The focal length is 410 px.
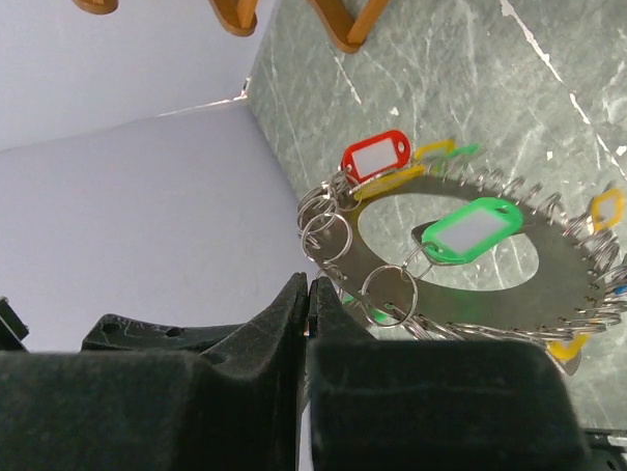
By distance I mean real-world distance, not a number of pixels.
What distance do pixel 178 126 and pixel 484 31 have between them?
0.599m

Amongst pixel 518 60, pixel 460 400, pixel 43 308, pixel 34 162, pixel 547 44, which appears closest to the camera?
pixel 460 400

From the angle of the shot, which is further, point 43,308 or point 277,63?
point 277,63

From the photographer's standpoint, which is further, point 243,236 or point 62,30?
point 243,236

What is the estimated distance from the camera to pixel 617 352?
386 millimetres

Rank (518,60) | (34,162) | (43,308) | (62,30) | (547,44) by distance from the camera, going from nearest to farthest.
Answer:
(547,44) < (518,60) < (62,30) < (43,308) < (34,162)

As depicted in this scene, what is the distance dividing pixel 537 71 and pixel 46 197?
71.6 cm

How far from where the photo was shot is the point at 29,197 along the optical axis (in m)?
0.663

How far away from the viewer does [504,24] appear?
370 millimetres

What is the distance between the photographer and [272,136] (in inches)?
31.72

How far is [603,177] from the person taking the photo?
34.5 centimetres

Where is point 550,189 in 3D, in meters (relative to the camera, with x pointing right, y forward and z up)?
(0.231, 0.386, 0.045)

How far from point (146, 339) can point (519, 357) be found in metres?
0.190

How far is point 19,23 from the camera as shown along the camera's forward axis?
503mm

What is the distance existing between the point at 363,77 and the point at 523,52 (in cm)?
22.5

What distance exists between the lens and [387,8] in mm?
475

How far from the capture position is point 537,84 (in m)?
0.364

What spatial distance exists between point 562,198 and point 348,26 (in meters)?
0.329

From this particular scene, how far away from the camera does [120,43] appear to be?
600mm

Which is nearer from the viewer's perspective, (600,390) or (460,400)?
(460,400)

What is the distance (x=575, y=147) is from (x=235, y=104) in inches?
26.96

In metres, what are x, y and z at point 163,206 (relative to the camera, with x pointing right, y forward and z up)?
(-0.269, 0.738, 0.051)

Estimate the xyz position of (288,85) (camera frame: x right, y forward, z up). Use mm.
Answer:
(-42, 699, 257)
